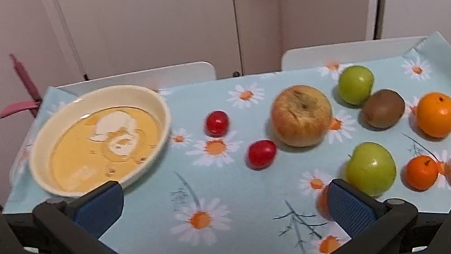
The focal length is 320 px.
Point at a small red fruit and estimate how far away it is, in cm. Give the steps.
Pixel: (262, 151)
Endpoints: (247, 154), (276, 154)
Size in the image = 276 - 247 = 29 px
Real size: about 3.2 cm
Distance from the camera = focal length * real size / size in the image = 320 * 3.2 / 29 = 35.3 cm
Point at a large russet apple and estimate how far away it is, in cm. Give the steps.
Pixel: (301, 110)
Endpoints: (301, 85), (301, 147)
Size in the image = 147 - 85 = 62 px
Real size: about 7.2 cm
Distance from the camera = focal length * real size / size in the image = 320 * 7.2 / 62 = 37.2 cm
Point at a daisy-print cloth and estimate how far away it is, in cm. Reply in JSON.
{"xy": [200, 212], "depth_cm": 33.2}
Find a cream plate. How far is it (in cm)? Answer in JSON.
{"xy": [121, 97], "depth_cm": 47.1}
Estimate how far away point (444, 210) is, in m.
0.28
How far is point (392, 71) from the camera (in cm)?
47.1
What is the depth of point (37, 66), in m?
1.16
